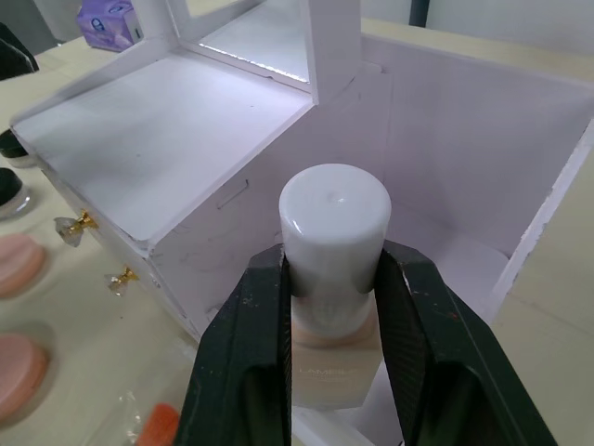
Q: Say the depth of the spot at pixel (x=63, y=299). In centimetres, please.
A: Depth: 27.3 cm.
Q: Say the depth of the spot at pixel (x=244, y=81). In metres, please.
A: Depth: 0.229 m.
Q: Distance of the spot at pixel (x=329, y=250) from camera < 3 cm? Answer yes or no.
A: No
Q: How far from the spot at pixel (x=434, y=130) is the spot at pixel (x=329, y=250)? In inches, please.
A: They're about 7.4 in apart.
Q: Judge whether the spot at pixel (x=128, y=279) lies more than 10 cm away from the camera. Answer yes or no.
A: Yes
